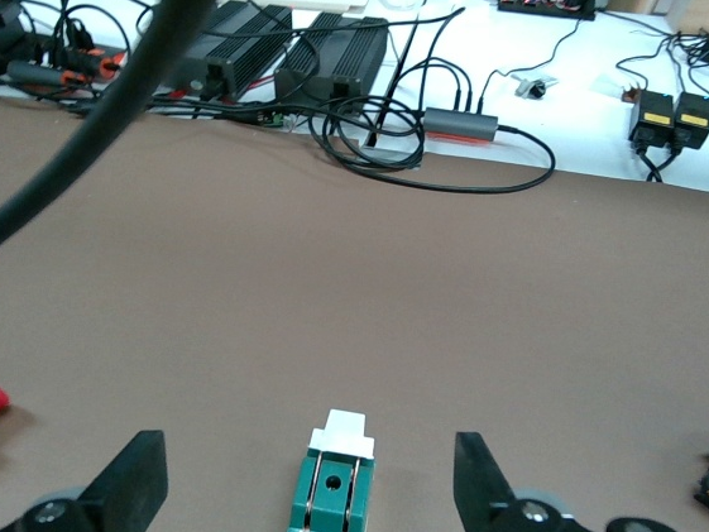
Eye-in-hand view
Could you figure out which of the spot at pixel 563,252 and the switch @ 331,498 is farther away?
spot at pixel 563,252
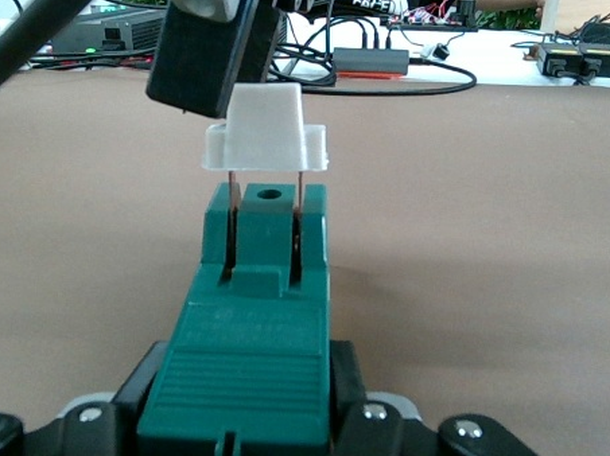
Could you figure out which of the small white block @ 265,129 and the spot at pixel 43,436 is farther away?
small white block @ 265,129
